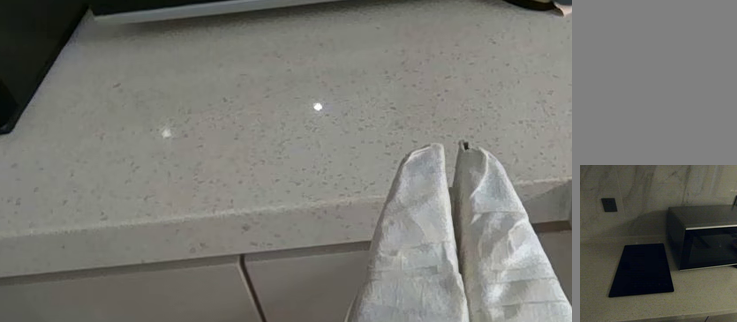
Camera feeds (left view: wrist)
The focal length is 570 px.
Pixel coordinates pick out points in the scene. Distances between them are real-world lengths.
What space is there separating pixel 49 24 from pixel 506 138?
0.413 m

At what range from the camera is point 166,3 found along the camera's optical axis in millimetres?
484

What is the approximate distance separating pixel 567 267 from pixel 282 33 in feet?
1.002

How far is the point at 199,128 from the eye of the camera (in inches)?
16.70

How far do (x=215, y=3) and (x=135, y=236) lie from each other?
0.215 metres

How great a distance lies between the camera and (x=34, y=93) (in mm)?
493

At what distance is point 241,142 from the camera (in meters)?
0.403

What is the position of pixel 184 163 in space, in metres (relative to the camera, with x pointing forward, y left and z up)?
(0.395, 0.065, -0.002)

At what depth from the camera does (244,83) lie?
45.8 centimetres

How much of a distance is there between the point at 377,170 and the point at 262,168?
0.075 metres

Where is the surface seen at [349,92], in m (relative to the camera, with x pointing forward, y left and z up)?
(0.427, -0.048, 0.051)

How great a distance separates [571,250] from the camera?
0.317 metres

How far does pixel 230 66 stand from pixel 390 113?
14.7 cm

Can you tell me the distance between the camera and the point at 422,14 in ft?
1.620

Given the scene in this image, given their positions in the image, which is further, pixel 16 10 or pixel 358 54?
pixel 16 10

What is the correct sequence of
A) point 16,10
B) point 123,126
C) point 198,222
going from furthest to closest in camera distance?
point 16,10 → point 123,126 → point 198,222

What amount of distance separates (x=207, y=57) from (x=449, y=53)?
19.9 centimetres

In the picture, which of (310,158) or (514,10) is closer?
(310,158)

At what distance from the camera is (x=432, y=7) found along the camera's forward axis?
1.641 ft

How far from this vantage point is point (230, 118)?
425 millimetres

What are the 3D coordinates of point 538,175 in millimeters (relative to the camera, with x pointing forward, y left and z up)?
(331, -155, -9)

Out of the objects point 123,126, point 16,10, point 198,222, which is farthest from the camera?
point 16,10

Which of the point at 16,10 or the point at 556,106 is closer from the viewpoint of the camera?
the point at 556,106
